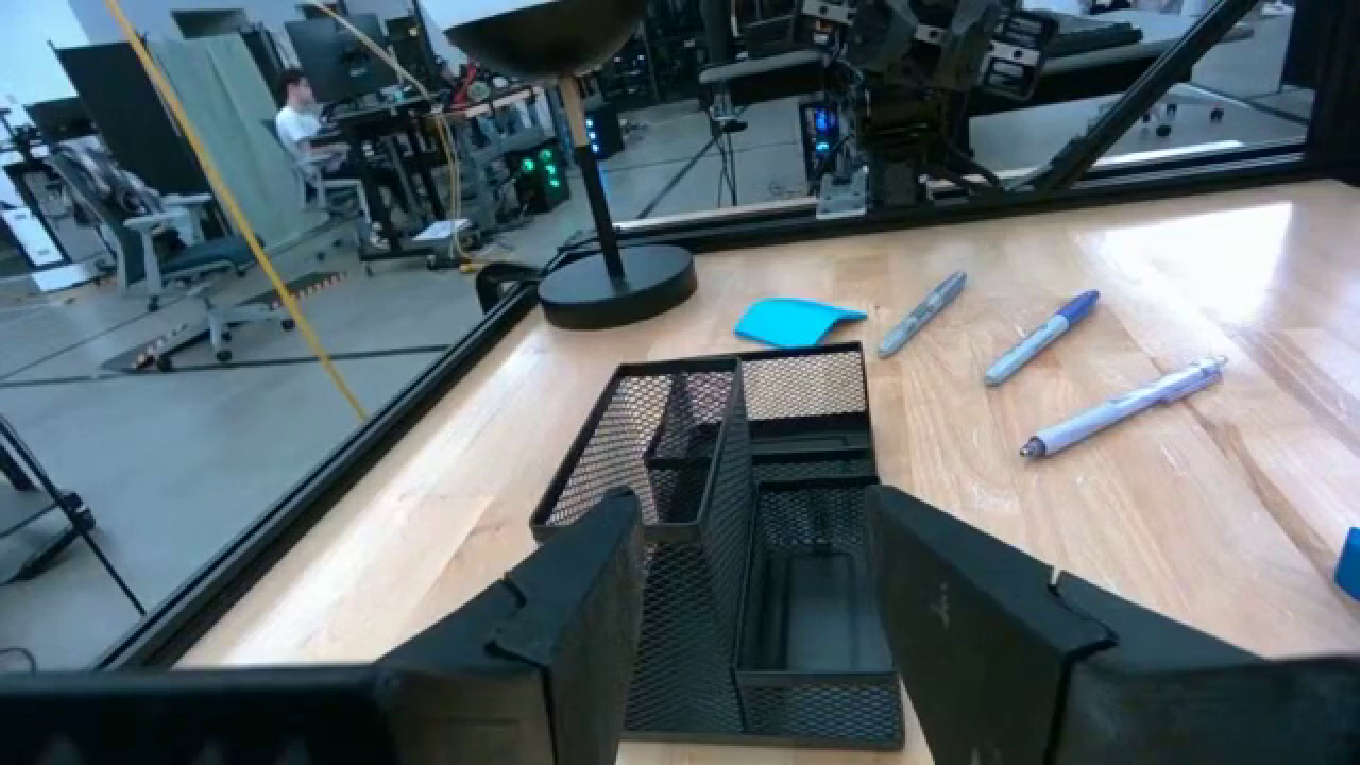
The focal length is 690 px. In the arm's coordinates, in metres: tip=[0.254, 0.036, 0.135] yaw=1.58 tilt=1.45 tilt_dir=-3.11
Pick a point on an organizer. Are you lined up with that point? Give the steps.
Organizer: pixel (729, 434)
Where the gripper would land if it went straight down: below the picture
Error right in the picture: about -0.006 m
Error up in the picture: about 0.141 m
Picture right, in the arm's axes = (cos(yaw), sin(yaw)) = (cos(1.58), sin(1.58)) = (-0.009, 1.000)
Picture up, in the arm's axes = (-sin(yaw), cos(yaw)) = (-1.000, -0.009)
Move = error right * picture right + error up * picture up = -0.006 * (-0.009, 1.000) + 0.141 * (-1.000, -0.009) = (-0.141, -0.007) m
Target = tip + move = (0.254, 0.036) + (-0.141, -0.007) = (0.113, 0.029) m
Distance to move = sqrt((-0.141)^2 + (-0.007)^2) = 0.141 m
Lined up (within 0.02 m)? 0.141 >= 0.02, so no
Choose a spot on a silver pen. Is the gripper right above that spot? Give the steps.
Silver pen: pixel (1186, 381)
Where the gripper would land if it went straight down: below the picture
Error right in the picture: about 0.239 m
Error up in the picture: about 0.243 m
Picture right, in the arm's axes = (cos(yaw), sin(yaw)) = (cos(1.58), sin(1.58)) = (-0.009, 1.000)
Picture up, in the arm's axes = (-sin(yaw), cos(yaw)) = (-1.000, -0.009)
Move = error right * picture right + error up * picture up = 0.239 * (-0.009, 1.000) + 0.243 * (-1.000, -0.009) = (-0.245, 0.237) m
Target = tip + move = (0.254, 0.036) + (-0.245, 0.237) = (0.009, 0.273) m
Distance to move = sqrt((-0.245)^2 + 0.237^2) = 0.341 m
Lined up (within 0.02 m)? 0.341 >= 0.02, so no
